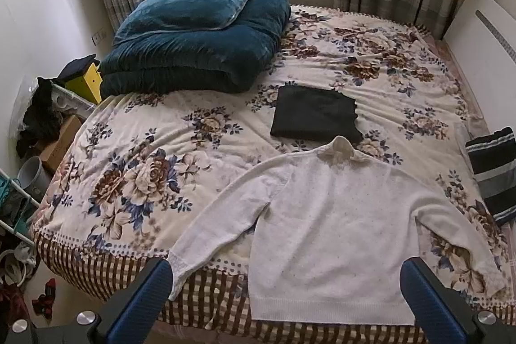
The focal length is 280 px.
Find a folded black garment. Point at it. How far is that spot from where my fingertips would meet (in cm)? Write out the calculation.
Where the fingertips would meet: pixel (288, 247), depth ≈ 13.1 cm
Folded black garment: pixel (315, 113), depth ≈ 99.8 cm
Ahead = object depth − fingertip depth = 99.8 − 13.1 = 86.7 cm
Right of the fingertips ≈ 9.7 cm
Down from the fingertips ≈ -26.2 cm
Total distance = √(ahead² + right² + down²) = √(86.7² + 9.7² + (-26.2)²) = 91.1 cm
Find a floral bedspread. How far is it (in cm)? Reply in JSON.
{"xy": [175, 165], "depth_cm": 86.2}
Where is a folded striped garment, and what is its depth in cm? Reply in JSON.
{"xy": [497, 173], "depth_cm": 82.2}
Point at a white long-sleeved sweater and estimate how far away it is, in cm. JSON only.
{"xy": [328, 228], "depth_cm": 76.0}
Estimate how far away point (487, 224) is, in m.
0.780
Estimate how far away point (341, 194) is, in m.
0.829
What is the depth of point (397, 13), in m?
1.583
